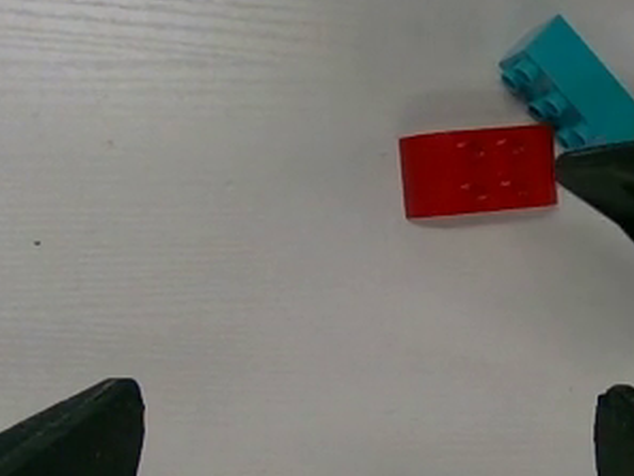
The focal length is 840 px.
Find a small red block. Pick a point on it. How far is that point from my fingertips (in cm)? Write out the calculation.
Where the fingertips would meet: at (361, 400), depth ≈ 14.9 cm
Small red block: at (479, 169), depth ≈ 31.5 cm
Ahead = object depth − fingertip depth = 31.5 − 14.9 = 16.6 cm
Right of the fingertips ≈ 3.8 cm
Down from the fingertips ≈ -6.8 cm
Straight-line distance = √(ahead² + right² + down²) = √(16.6² + 3.8² + (-6.8)²) = 18.3 cm
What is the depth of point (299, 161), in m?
0.320
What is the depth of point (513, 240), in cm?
34.0
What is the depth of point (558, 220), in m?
0.342
